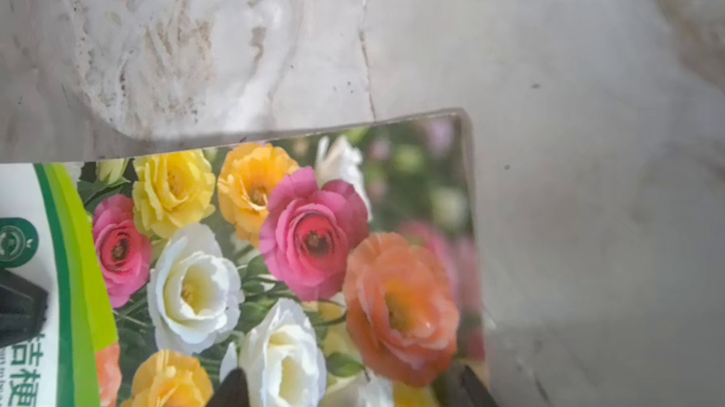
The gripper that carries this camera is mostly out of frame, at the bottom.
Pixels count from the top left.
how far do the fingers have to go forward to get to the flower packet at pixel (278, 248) Around 3.1cm.
